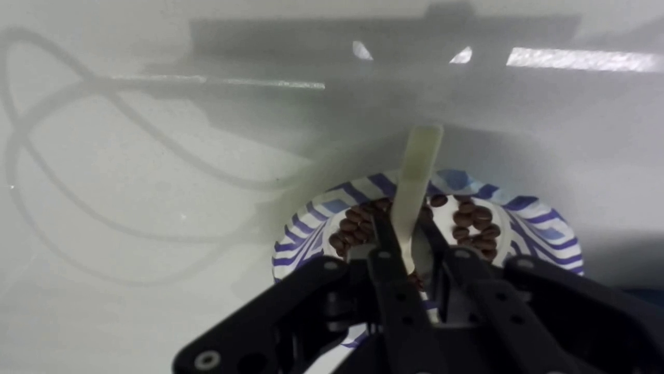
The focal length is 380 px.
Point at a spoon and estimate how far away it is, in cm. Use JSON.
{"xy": [421, 156], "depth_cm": 14.4}
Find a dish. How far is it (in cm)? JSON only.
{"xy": [541, 213], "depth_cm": 16.0}
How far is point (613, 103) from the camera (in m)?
0.154
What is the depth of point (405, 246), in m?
0.156
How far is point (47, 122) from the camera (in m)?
0.188
